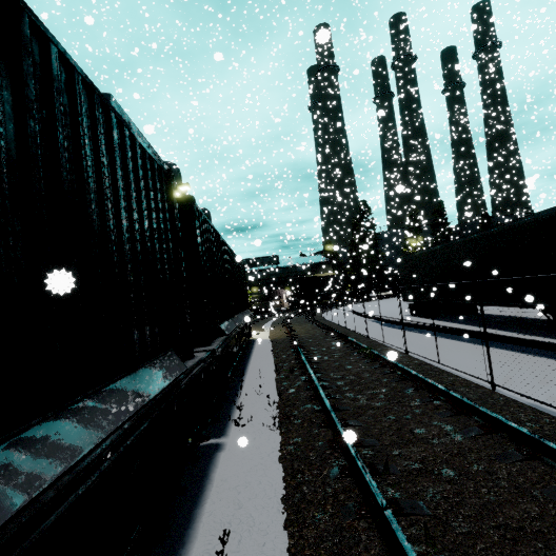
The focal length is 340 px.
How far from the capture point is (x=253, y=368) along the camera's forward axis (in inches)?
412

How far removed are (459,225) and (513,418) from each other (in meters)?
84.6

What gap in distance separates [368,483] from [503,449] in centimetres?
205

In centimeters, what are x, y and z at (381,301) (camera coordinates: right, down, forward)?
(1241, 301, 4175)

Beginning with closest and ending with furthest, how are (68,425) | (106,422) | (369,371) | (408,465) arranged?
(68,425) → (106,422) → (408,465) → (369,371)

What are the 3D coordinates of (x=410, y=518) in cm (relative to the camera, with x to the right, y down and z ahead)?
(121, 223, 315)

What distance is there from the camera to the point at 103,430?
1918 mm

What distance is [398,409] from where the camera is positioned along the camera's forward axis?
5.95 meters

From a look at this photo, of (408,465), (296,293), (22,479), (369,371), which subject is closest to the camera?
(22,479)

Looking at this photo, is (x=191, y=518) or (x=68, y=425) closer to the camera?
(x=68, y=425)

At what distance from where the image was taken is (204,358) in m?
4.60

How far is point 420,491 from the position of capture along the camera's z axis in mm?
3566

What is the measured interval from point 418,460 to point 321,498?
4.53ft

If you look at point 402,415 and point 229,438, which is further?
point 402,415

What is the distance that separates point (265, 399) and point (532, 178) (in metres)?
5.94

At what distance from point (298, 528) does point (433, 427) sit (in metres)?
2.82

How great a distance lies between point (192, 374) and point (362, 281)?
177ft

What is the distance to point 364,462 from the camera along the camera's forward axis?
409 centimetres

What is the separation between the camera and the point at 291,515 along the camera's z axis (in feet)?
11.2

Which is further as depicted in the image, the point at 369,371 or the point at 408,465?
the point at 369,371

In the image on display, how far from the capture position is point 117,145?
3.04 metres

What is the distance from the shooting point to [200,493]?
3.75 m

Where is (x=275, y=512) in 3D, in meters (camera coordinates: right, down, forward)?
(-0.04, 2.45, 3.46)
